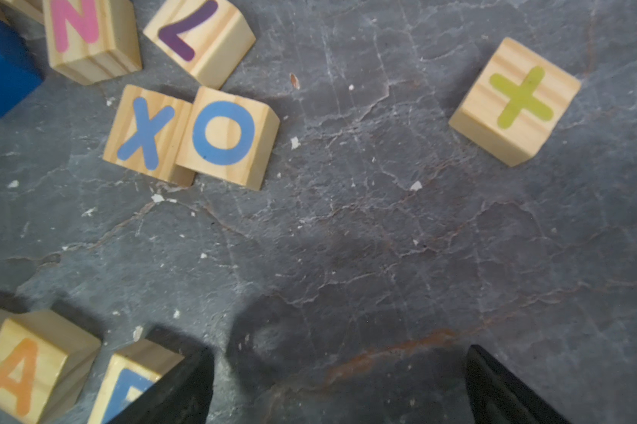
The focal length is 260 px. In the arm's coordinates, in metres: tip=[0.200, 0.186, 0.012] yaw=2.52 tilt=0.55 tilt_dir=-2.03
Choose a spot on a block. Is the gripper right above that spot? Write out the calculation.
Block: at (512, 108)
Where the gripper would land: (342, 359)
Error right in the picture ≈ 0.060 m
Error up in the picture ≈ 0.087 m
Picture right, in the arm's axes = (cos(yaw), sin(yaw)) = (cos(2.52), sin(2.52)) = (-0.813, 0.582)
Picture up, in the arm's axes = (-sin(yaw), cos(yaw)) = (-0.582, -0.813)
Move = error right · picture right + error up · picture up = 0.060 · (-0.813, 0.582) + 0.087 · (-0.582, -0.813) = (-0.099, -0.036) m
Goal = tip + move = (0.200, 0.186) + (-0.099, -0.036) = (0.101, 0.150) m
Length of the move = √((-0.099)² + (-0.036)²) = 0.105 m
Lined up (within 0.02 m)? 0.105 ≥ 0.02, so no
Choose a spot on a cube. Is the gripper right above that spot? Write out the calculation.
Cube: at (232, 127)
Where the gripper would land: (342, 359)
Error right in the picture ≈ -0.041 m
Error up in the picture ≈ 0.083 m
Picture right, in the arm's axes = (cos(yaw), sin(yaw)) = (cos(2.52), sin(2.52)) = (-0.813, 0.582)
Picture up, in the arm's axes = (-sin(yaw), cos(yaw)) = (-0.582, -0.813)
Move = error right · picture right + error up · picture up = -0.041 · (-0.813, 0.582) + 0.083 · (-0.582, -0.813) = (-0.015, -0.091) m
Goal = tip + move = (0.200, 0.186) + (-0.015, -0.091) = (0.185, 0.095) m
Length of the move = √((-0.015)² + (-0.091)²) = 0.092 m
Lined up (within 0.02 m)? 0.092 ≥ 0.02, so no
